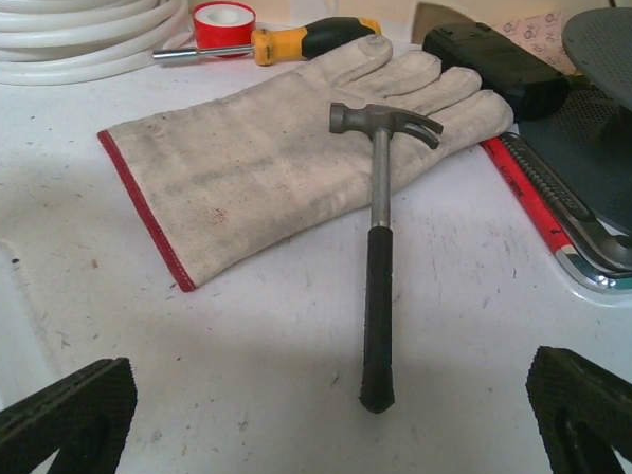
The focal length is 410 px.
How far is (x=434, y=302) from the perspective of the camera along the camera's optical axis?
0.661 ft

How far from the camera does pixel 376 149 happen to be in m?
0.228

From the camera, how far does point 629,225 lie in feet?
0.798

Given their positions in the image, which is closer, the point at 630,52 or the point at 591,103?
the point at 630,52

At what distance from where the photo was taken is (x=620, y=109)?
287mm

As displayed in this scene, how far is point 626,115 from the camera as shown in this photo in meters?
0.279

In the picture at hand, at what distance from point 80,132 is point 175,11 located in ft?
0.457

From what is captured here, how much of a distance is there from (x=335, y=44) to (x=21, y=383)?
0.975 feet

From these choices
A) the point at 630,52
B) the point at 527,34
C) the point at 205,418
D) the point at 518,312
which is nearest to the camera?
the point at 205,418

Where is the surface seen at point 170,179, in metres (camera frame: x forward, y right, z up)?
(0.217, -0.077, 0.030)

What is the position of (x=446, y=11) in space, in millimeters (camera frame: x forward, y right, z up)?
(389, 126, 218)

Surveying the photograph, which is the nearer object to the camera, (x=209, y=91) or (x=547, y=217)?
(x=547, y=217)

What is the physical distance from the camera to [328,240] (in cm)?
21.9

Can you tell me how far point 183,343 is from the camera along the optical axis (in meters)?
0.175

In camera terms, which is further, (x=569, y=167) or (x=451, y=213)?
(x=569, y=167)

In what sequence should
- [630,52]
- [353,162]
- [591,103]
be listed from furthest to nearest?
[591,103]
[630,52]
[353,162]

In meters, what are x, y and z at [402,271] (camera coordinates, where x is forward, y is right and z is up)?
(0.212, 0.045, -0.018)

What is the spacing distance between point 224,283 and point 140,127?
122mm

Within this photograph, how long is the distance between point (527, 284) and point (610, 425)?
15.8 cm

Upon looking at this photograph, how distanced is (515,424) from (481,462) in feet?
0.075

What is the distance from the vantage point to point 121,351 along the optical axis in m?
0.170

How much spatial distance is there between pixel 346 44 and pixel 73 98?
19.9cm

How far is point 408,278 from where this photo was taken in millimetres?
209
